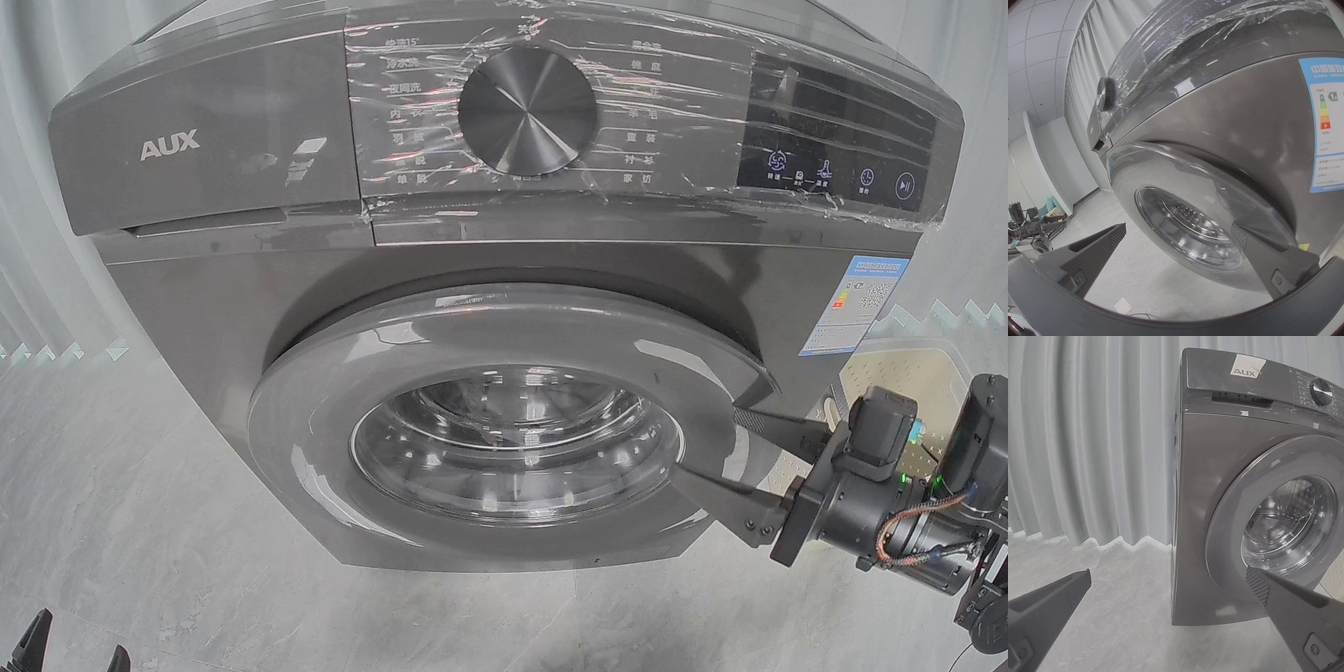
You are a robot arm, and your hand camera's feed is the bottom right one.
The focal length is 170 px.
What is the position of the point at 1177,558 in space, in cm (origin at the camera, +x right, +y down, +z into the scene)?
(0.4, 13.7, 40.2)

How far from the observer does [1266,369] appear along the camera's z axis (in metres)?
0.223

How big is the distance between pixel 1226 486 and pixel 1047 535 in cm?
116.6

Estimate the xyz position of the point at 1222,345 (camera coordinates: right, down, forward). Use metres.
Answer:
(0.253, -0.788, 0.590)

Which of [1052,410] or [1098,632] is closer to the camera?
[1098,632]

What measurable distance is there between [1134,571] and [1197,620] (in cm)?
41.4

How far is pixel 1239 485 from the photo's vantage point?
1.038ft

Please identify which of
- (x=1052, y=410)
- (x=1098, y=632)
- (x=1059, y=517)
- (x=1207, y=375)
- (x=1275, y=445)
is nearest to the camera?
(x=1207, y=375)

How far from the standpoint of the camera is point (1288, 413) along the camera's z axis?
255mm

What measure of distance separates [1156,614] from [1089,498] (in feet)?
2.167

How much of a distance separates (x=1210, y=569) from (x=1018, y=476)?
1168 millimetres

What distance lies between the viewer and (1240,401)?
0.253m

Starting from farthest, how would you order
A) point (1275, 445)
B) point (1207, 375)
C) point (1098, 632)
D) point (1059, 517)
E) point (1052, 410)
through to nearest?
point (1059, 517) → point (1052, 410) → point (1098, 632) → point (1275, 445) → point (1207, 375)

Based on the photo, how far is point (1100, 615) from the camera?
0.576 meters

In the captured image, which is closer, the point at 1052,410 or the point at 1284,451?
the point at 1284,451

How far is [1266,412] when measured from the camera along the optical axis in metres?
0.256

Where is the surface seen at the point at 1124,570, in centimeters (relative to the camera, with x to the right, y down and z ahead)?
(-27.1, 35.4, 82.1)

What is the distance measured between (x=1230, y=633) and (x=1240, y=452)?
656 mm

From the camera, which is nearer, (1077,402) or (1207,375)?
(1207,375)

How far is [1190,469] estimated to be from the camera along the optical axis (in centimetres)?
30.5

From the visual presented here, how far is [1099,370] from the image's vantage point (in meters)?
0.590

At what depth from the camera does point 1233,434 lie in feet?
0.908

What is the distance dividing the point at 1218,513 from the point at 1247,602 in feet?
1.331
